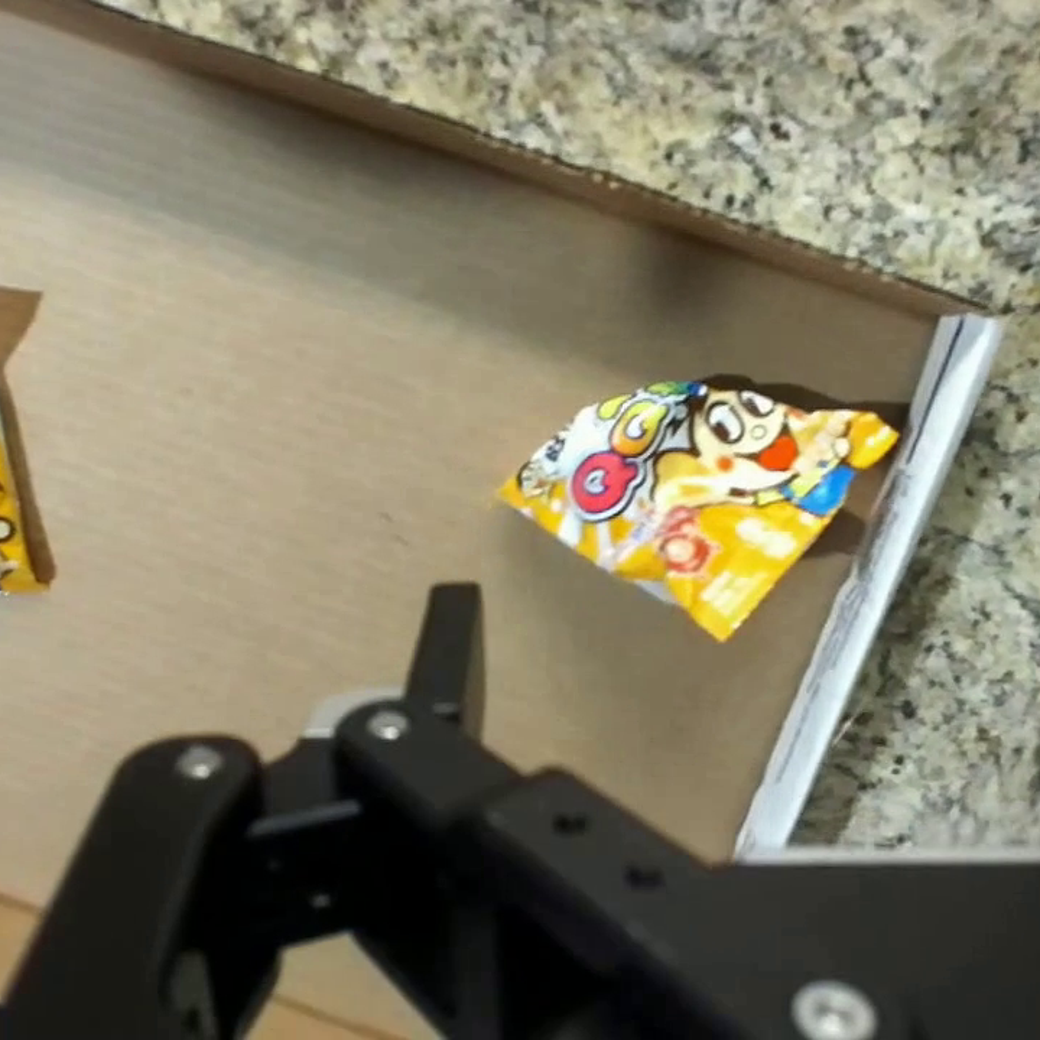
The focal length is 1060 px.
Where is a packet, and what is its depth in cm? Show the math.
Position in the image: (685, 486)
Opposite edges: (617, 397), (804, 552)
Size in pixels = sqrt((804 - 617)^2 + (552 - 397)^2) = 243 px
Real size: about 6.9 cm
Depth = focal length * real size / size in pixels = 1060 * 6.9 / 243 = 30.1 cm
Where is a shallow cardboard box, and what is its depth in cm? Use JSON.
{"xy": [351, 298], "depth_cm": 34.3}
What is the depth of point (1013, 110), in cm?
31.2
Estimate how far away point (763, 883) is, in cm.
8.8
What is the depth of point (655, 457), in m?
0.298
